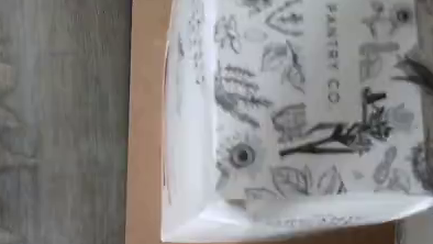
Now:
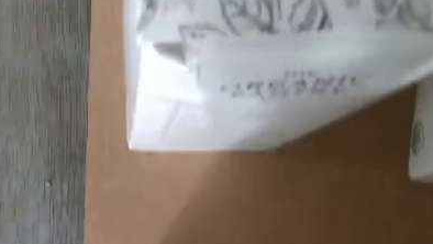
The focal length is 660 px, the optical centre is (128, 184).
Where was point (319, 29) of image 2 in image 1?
[338, 193]
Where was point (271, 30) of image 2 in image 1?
[307, 192]
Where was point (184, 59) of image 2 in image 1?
[245, 209]
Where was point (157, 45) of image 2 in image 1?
[230, 200]
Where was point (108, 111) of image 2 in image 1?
[143, 210]
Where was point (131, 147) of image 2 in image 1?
[163, 240]
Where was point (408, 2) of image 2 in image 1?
[395, 177]
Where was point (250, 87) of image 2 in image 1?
[287, 222]
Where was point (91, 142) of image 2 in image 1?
[129, 236]
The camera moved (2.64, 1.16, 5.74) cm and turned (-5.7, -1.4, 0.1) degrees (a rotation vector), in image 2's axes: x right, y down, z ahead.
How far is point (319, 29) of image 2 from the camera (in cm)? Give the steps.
Same point in image 1: (338, 193)
Lens distortion: small
Corrected for the turn = (338, 193) rotated by (5.7, 1.4, -0.1) degrees = (357, 127)
Parallax in y = 127 − 29 = 98 px
Pixels from centre = 127 − 184 = -57 px
Depth = (focal length × move down − pixels from centre × move ahead) / parallax = (660 × 1.16 − (-57) × 5.74) / 98 = (765.6 − (-327.18)) / 98 = 1092.78 / 98 = 11.2 cm
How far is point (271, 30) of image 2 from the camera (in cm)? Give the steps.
Same point in image 1: (307, 192)
Lens distortion: small
Corrected for the turn = (307, 192) rotated by (5.7, 1.4, -0.1) degrees = (325, 126)
Parallax in y = 126 − 30 = 96 px
Pixels from centre = 126 − 184 = -58 px
Depth = (focal length × move down − pixels from centre × move ahead) / parallax = (660 × 1.16 − (-58) × 5.74) / 96 = (765.6 − (-332.92)) / 96 = 1098.52 / 96 = 11.4 cm
